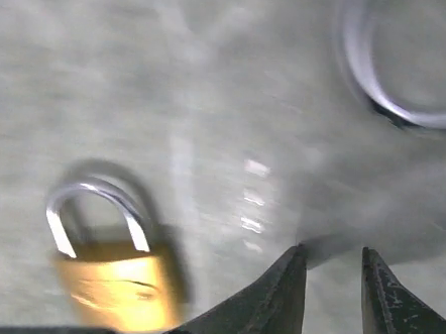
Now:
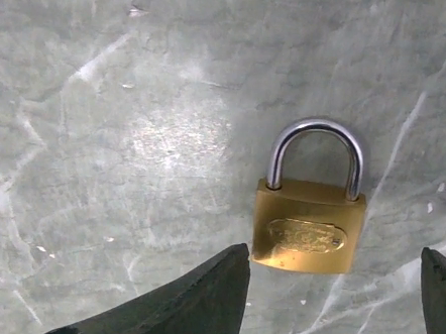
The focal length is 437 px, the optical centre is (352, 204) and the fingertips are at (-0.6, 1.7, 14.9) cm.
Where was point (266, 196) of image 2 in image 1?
[67, 266]
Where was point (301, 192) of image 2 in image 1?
[95, 255]
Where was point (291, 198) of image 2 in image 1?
[89, 263]
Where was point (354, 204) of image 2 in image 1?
[149, 255]
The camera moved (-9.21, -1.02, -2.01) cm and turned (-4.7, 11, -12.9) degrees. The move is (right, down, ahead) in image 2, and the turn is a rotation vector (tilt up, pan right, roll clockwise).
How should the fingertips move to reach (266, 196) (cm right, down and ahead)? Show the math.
In image 1: (67, 266)
Lens distortion: small
With the camera's turn undone = (67, 266) rotated by (4.7, -11, 12.9) degrees = (-74, 151)
Parallax in x = -74 − 266 = -340 px
Pixels from centre = -74 − 352 = -426 px
Depth = (focal length × move right − pixels from centre × move ahead) ÷ parallax = (437 × (-9.21) − (-426) × (-2.01)) ÷ (-340) = (-4024.77 − 856.26) ÷ (-340) = -4881.03 ÷ (-340) = 14.4 cm
Right of the camera = (x − centre x) × depth ÷ focal length = (266 − 352) × 14.4 ÷ 437 = -2.8 cm
Down from the camera = (y − centre y) × depth ÷ focal length = (196 − 204) × 14.4 ÷ 437 = -0.3 cm
From the fingertips = (right, down, depth) − fingertips = (-2.8, -0.3, 14.4) − (-0.6, 1.7, 14.9) = (-2.2, -2.0, -0.5) cm
If I closed now, would that point be between the fingertips? maybe
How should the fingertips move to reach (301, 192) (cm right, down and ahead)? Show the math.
In image 1: (95, 255)
Lens distortion: small
With the camera's turn undone = (95, 255) rotated by (4.7, -11, 12.9) degrees = (-35, 146)
Parallax in x = -35 − 301 = -336 px
Pixels from centre = -35 − 352 = -387 px
Depth = (focal length × move right − pixels from centre × move ahead) ÷ parallax = (437 × (-9.21) − (-387) × (-2.01)) ÷ (-336) = (-4024.77 − 777.87) ÷ (-336) = -4802.64 ÷ (-336) = 14.3 cm
Right of the camera = (x − centre x) × depth ÷ focal length = (301 − 352) × 14.3 ÷ 437 = -1.7 cm
Down from the camera = (y − centre y) × depth ÷ focal length = (192 − 204) × 14.3 ÷ 437 = -0.4 cm
From the fingertips = (right, down, depth) − fingertips = (-1.7, -0.4, 14.3) − (-0.6, 1.7, 14.9) = (-1.1, -2.1, -0.6) cm
If I closed now, would that point be between the fingertips? no
